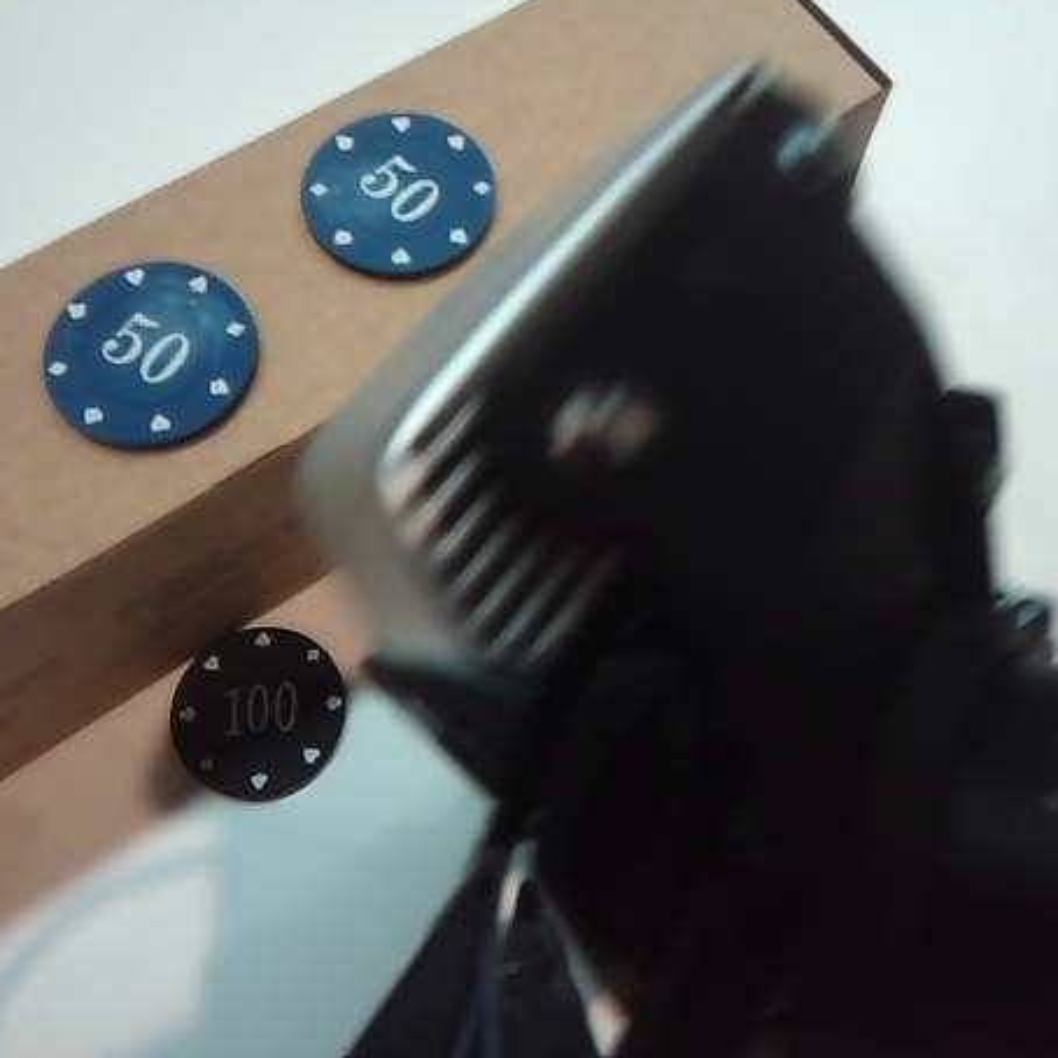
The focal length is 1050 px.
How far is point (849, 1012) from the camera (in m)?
0.120
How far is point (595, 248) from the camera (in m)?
0.084
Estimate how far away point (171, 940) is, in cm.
22.9
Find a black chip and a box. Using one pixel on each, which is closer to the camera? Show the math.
Black chip: pixel (259, 702), depth ≈ 24.5 cm
Box: pixel (31, 569), depth ≈ 18.7 cm
Comparison: 18.7 < 24.5
Closer to the camera: box
